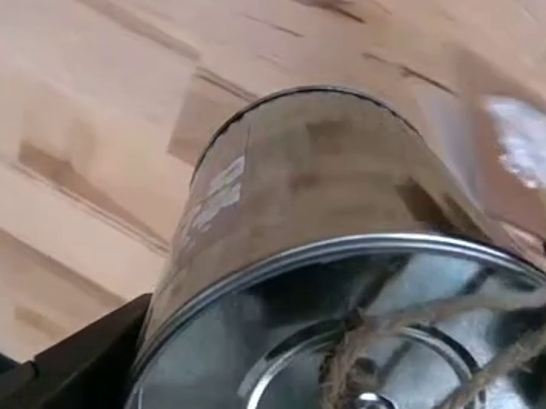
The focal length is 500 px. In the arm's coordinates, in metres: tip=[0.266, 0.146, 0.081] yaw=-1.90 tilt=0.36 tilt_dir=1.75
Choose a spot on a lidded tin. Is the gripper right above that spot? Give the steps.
Lidded tin: pixel (371, 366)
Spot straight below the gripper: (350, 313)
Error right in the picture ~ 0.010 m
Error up in the picture ~ 0.017 m (as if seen from straight overhead; perspective puts the point's pixel below the landing spot)
Picture right, in the arm's axes = (cos(yaw), sin(yaw)) = (cos(-1.90), sin(-1.90)) = (-0.323, -0.946)
Picture up, in the arm's axes = (-sin(yaw), cos(yaw)) = (0.946, -0.323)
Move = error right * picture right + error up * picture up = 0.010 * (-0.323, -0.946) + 0.017 * (0.946, -0.323) = (0.013, -0.015) m
Goal = tip + move = (0.266, 0.146) + (0.013, -0.015) = (0.279, 0.131) m
Length of the move = sqrt(0.013**2 + (-0.015)**2) = 0.01985 m
Lined up (within 0.02 m)? 0.01985 < 0.02, so yes
